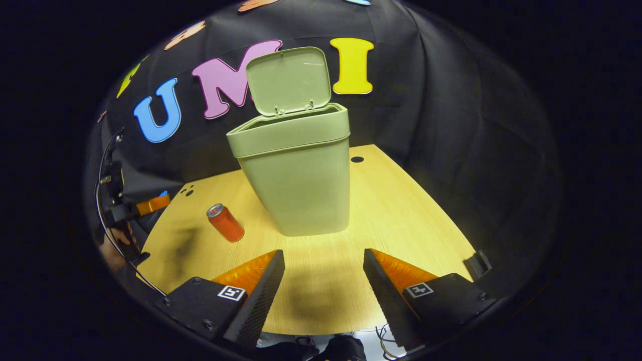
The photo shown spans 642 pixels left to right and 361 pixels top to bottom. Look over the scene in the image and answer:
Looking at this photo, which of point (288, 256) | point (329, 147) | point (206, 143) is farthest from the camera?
point (206, 143)

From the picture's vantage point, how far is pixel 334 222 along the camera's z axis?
0.344m

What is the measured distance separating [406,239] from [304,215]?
0.241m

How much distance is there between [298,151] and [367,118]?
533 mm

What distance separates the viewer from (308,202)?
0.302 meters

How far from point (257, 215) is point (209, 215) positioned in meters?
0.163

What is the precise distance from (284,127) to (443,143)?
69.4 centimetres

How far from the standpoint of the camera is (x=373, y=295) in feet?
0.733

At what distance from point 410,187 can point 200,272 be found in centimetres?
68.8

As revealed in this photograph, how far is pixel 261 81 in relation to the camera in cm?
29.7

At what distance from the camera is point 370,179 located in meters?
0.531

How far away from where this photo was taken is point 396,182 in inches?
19.59

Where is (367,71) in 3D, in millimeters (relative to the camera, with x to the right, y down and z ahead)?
(179, -496, 453)

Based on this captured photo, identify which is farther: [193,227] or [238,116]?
[238,116]

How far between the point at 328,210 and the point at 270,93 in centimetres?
34.4

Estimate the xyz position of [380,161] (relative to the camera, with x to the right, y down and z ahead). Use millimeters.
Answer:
(243, -112, 622)

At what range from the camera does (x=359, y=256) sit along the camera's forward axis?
30.6 centimetres

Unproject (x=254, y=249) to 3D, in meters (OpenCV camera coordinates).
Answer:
(-0.167, 0.184, 0.352)

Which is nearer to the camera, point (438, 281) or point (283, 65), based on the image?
point (438, 281)

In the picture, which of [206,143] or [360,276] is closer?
[360,276]

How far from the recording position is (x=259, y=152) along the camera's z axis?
228 millimetres

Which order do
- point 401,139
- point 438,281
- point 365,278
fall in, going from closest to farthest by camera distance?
point 438,281 < point 365,278 < point 401,139

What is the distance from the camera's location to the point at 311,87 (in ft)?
1.070
